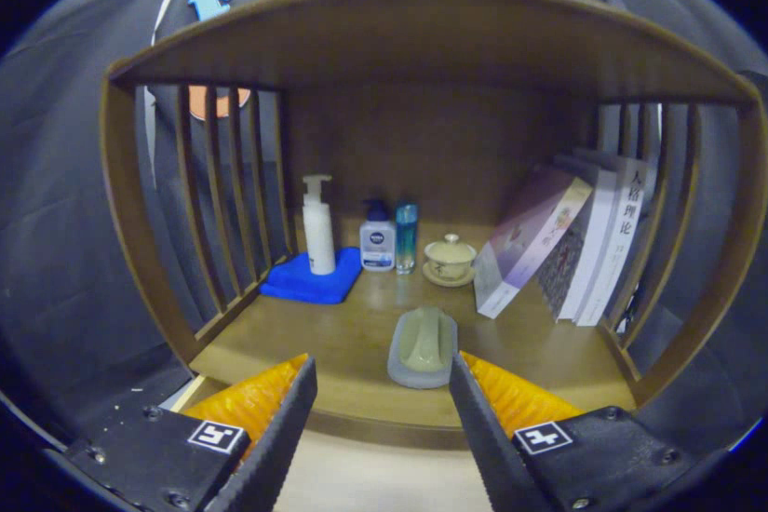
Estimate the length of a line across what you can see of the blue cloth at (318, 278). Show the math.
Actual size ≈ 16.2 cm
Edges: (262, 286), (359, 273)
Apparent size = √((359 − 262)² + (286 − 273)²) = 98 px
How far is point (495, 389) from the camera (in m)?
0.10
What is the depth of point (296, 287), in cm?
44.4
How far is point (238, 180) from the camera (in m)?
0.37
